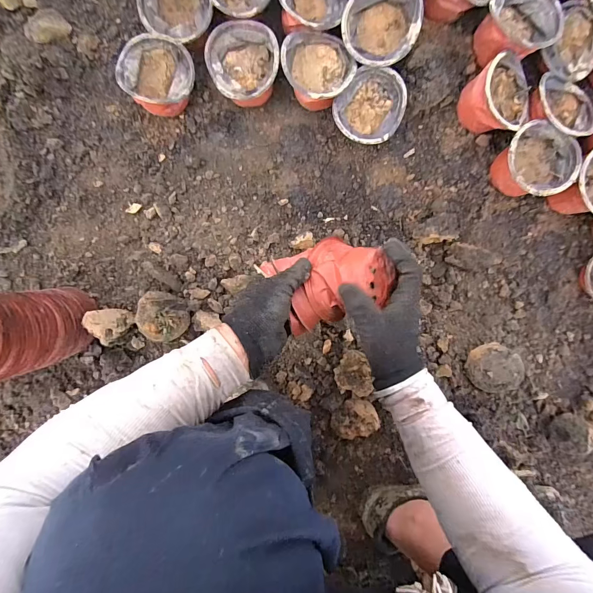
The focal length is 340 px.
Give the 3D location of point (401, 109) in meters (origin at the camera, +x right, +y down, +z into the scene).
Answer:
(0.143, -0.255, 0.471)

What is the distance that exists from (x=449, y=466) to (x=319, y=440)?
0.906ft

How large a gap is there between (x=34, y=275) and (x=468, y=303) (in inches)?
26.44

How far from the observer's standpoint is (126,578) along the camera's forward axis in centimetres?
14.1

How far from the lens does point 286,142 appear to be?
0.52 m

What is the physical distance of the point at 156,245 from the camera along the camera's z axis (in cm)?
50.8

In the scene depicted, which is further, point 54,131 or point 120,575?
point 54,131

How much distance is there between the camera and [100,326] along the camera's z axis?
1.521 feet

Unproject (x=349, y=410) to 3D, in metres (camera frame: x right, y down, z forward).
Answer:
(0.082, 0.176, 0.532)

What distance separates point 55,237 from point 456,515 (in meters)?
0.62

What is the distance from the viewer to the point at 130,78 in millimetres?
457

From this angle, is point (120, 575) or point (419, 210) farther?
point (419, 210)

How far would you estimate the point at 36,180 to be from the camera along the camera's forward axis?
50.7cm

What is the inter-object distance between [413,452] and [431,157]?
42.0 cm

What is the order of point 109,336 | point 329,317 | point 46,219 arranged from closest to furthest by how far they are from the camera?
point 329,317
point 109,336
point 46,219

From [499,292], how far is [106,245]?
61.7 centimetres

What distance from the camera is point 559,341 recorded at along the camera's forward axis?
565 millimetres

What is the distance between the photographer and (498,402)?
542 mm

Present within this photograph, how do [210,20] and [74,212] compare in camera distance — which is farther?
[74,212]

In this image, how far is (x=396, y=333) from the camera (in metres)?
0.35

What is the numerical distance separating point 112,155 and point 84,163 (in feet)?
0.14

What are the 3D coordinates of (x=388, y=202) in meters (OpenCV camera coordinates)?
(0.143, -0.145, 0.533)

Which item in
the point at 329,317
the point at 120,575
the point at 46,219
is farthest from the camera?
the point at 46,219
